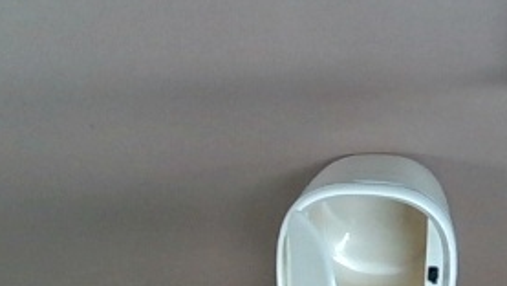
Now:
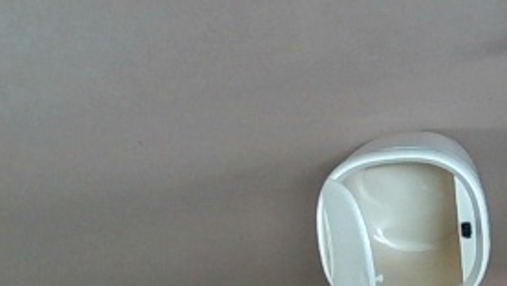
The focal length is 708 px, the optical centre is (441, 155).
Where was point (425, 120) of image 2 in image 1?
[400, 142]
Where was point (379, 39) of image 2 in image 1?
[363, 52]
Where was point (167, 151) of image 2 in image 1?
[120, 138]
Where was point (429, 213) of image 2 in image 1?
[394, 236]
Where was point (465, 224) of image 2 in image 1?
[433, 268]
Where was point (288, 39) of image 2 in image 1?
[266, 39]
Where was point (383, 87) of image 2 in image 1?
[360, 102]
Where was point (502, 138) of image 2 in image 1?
[476, 171]
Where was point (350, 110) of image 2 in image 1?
[322, 122]
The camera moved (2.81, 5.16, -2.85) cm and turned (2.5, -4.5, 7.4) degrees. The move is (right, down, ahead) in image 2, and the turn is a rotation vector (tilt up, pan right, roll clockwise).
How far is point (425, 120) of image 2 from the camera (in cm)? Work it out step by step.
Match in image 1: (400, 142)
Lens distortion: small
With the camera's turn undone = (400, 142) rotated by (-2.5, 4.5, -7.4) degrees = (456, 175)
Shift in y = 175 − 120 = 55 px
Pixels from centre = 175 − 155 = 20 px
Depth = (focal length × move down − pixels from centre × move ahead) ÷ shift = (708 × 5.16 − 20 × (-2.85)) ÷ 55 = (3653.28 − (-57)) ÷ 55 = 3710.28 ÷ 55 = 67.5 cm
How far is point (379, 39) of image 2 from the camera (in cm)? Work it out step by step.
Match in image 1: (363, 52)
Lens distortion: small
With the camera's turn undone = (363, 52) rotated by (-2.5, 4.5, -7.4) degrees = (409, 91)
Shift in y = 91 − 39 = 52 px
Pixels from centre = 91 − 155 = -64 px
Depth = (focal length × move down − pixels from centre × move ahead) ÷ shift = (708 × 5.16 − (-64) × (-2.85)) ÷ 52 = (3653.28 − 182.4) ÷ 52 = 3470.88 ÷ 52 = 66.7 cm
